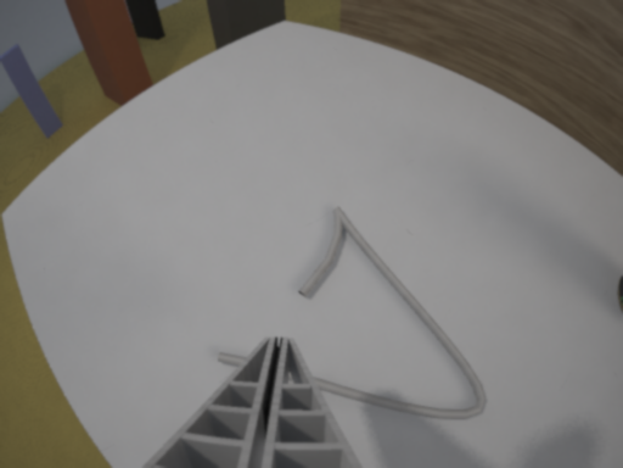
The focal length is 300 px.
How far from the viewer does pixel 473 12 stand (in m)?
0.368

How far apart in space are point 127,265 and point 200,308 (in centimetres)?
6.9

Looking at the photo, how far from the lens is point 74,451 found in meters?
0.611

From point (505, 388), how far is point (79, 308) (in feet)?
0.928

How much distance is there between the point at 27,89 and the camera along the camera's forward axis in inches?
47.74

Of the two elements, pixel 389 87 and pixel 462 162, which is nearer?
pixel 462 162

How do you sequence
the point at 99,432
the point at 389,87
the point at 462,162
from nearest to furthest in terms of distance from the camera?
1. the point at 99,432
2. the point at 462,162
3. the point at 389,87

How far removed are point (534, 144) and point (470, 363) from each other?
246 millimetres

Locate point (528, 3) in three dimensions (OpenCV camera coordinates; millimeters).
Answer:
(343, -364, 290)

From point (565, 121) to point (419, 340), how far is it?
1.724ft

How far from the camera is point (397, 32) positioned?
49.3cm

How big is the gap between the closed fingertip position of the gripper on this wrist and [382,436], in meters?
0.084

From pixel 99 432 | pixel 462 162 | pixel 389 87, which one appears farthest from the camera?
pixel 389 87

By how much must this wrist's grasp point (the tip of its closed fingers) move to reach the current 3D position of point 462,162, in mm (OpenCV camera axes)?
(140, -103, 132)

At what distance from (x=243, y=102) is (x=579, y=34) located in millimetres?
518

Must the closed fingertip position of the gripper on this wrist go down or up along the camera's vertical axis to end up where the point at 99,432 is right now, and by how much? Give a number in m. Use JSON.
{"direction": "down", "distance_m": 0.078}

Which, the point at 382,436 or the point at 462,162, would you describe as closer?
the point at 382,436

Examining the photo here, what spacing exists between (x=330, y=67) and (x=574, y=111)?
441 millimetres

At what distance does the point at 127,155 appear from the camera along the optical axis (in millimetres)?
248

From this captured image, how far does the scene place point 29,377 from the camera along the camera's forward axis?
727 millimetres

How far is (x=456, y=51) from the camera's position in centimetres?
44.6

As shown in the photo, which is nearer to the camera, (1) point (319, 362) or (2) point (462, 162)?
(1) point (319, 362)

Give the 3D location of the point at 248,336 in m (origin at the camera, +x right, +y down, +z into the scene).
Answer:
(-0.035, 0.058, 0.161)

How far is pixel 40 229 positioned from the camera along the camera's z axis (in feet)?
0.672

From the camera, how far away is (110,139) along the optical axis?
10.45 inches

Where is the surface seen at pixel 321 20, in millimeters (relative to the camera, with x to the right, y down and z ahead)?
(94, -1942, 2282)
